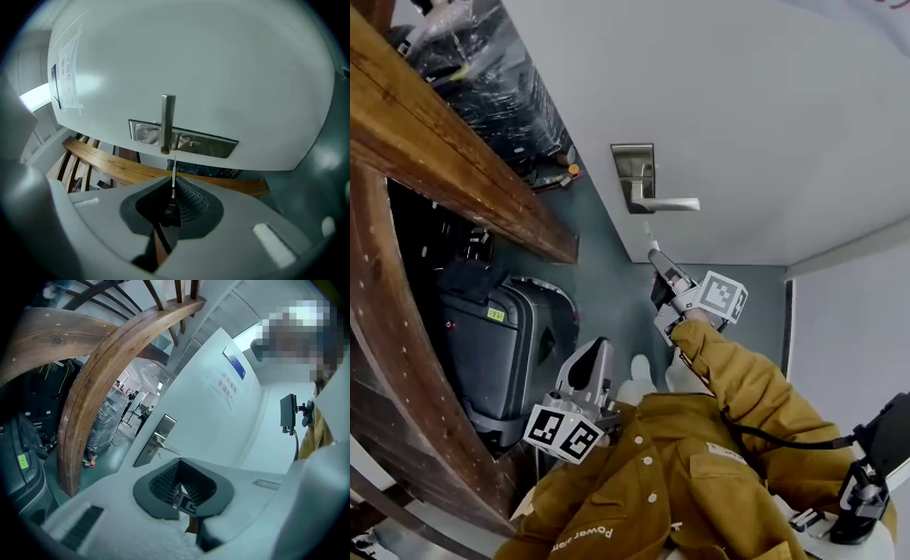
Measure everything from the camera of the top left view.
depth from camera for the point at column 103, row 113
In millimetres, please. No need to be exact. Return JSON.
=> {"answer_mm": 219}
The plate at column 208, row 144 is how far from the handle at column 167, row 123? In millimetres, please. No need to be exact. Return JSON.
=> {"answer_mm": 146}
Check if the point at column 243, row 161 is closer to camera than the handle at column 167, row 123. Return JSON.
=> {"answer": false}
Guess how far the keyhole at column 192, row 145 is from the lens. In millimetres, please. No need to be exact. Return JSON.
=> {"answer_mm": 239}
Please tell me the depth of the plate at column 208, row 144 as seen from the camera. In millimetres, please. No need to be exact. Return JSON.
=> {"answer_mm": 231}
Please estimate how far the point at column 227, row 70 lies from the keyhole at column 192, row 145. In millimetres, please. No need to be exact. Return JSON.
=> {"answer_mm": 206}
